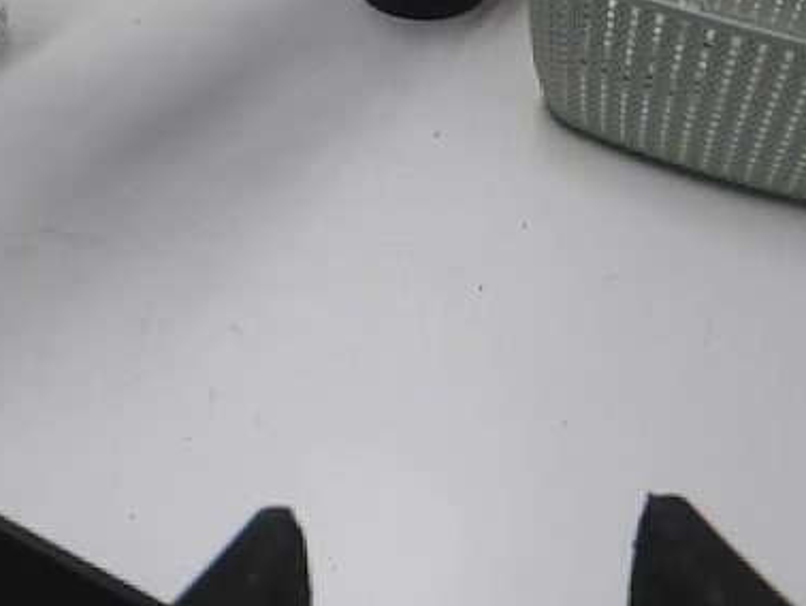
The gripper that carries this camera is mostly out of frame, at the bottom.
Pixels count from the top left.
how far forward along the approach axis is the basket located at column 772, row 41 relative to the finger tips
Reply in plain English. It's 13.1 inches.
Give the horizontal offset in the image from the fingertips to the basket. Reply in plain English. About 4.9 inches to the right, I think.
